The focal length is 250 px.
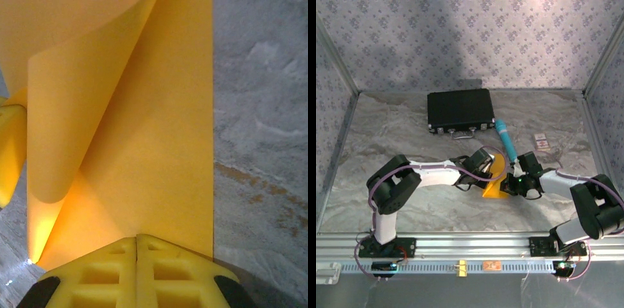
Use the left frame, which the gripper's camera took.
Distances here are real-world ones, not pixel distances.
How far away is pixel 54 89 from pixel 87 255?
0.050 metres

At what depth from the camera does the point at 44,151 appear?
81 millimetres

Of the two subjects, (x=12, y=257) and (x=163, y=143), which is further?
(x=12, y=257)

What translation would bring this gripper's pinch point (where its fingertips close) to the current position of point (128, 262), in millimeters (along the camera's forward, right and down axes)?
(-22, -1, -5)

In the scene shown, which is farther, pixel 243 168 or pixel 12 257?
pixel 12 257

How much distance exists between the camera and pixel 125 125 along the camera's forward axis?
0.257 ft

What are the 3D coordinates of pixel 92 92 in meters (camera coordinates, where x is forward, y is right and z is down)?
(0.070, -0.018, -0.018)

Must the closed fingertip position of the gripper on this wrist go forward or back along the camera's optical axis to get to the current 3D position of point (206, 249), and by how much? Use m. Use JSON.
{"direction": "back", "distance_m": 0.017}

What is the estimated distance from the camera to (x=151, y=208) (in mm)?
84

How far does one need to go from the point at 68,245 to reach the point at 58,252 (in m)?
0.014

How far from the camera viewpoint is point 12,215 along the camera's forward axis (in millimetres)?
163

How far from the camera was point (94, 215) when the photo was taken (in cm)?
10.3

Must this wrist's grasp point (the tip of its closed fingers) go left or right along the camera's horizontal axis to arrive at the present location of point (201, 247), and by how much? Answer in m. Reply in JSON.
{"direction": "right", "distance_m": 0.021}

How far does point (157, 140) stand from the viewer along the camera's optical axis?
73mm

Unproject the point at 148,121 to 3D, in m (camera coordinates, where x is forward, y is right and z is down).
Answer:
(0.073, -0.001, -0.009)

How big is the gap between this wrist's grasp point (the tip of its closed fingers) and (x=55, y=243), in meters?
0.061

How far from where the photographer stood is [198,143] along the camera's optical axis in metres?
0.067

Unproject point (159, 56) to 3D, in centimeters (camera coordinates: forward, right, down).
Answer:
(6.5, 0.1, -2.5)

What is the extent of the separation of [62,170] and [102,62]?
41 mm

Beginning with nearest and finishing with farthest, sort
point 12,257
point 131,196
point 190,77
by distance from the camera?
point 190,77
point 131,196
point 12,257

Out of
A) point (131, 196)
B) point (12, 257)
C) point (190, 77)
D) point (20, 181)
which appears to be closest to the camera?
point (190, 77)

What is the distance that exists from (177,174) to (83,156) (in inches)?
1.42

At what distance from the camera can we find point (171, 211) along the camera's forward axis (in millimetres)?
79

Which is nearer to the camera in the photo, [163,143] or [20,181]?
[163,143]

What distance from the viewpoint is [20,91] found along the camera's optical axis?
10.0 cm

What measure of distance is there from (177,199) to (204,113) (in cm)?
2.7

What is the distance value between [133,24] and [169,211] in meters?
0.055
